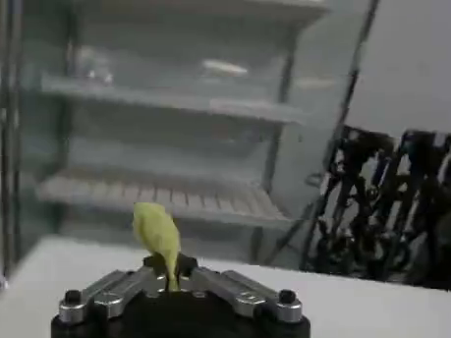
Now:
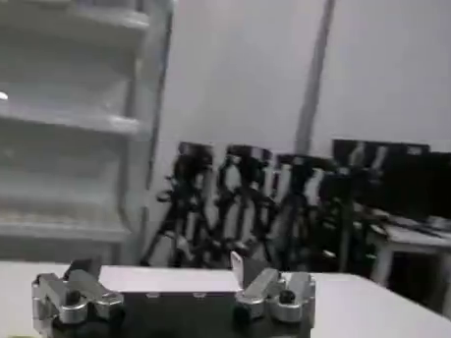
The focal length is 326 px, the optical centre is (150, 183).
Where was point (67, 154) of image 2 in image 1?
[218, 134]
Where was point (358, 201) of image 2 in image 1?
out of view
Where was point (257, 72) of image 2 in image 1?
[441, 32]
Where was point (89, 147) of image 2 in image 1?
[240, 128]
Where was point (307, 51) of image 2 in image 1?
out of view
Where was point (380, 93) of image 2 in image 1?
out of view
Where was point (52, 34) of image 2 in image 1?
[214, 14]
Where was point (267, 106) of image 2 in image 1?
[447, 74]
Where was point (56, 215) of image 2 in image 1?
[215, 197]
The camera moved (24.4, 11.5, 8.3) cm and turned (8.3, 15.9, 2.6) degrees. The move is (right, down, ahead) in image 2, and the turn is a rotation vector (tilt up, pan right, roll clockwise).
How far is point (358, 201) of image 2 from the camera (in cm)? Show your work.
In image 1: out of view, so can't triangulate
Depth by eye ≈ 145.2 cm
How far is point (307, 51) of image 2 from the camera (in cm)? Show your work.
In image 1: out of view, so can't triangulate
Depth by eye ≈ 184.2 cm
